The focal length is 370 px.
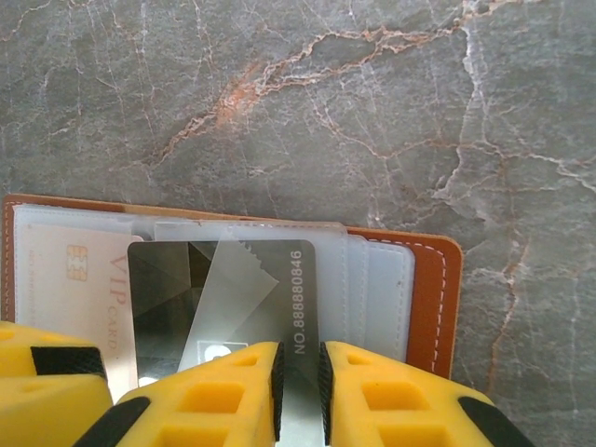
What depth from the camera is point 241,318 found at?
0.097 m

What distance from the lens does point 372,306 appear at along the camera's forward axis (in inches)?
3.49

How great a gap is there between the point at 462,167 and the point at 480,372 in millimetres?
50

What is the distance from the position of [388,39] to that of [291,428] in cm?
10.3

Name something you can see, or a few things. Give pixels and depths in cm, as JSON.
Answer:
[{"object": "open card holder", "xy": [437, 308], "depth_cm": 8.6}, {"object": "marble-patterned table", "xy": [280, 93], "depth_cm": 10.0}]

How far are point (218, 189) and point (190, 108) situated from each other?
26mm

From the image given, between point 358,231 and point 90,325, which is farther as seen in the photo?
point 90,325

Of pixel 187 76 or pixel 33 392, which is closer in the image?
pixel 33 392

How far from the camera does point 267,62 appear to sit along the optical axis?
101 millimetres

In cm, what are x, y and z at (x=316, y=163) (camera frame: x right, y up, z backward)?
(0.4, 1.5, -9.8)

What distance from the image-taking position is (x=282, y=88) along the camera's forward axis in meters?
0.100

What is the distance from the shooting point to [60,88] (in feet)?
0.425

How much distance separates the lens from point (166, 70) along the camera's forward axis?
11.3 centimetres

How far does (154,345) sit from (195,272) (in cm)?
2.6

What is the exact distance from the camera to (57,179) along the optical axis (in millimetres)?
133

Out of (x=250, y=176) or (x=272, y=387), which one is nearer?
(x=272, y=387)

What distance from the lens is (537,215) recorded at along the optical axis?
8.1 centimetres

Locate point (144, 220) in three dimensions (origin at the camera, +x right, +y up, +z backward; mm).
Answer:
(-47, 0, -110)
